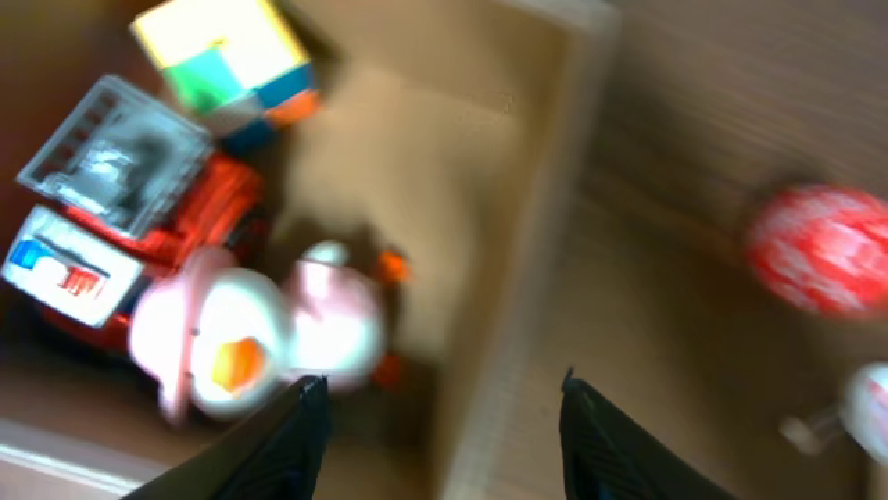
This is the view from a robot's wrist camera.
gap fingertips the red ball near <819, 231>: 8.4 inches
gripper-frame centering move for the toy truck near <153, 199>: 3.8 inches left / 0.9 inches up
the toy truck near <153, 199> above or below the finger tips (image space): above
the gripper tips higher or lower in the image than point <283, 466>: higher
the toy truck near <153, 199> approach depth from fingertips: 2.8 inches
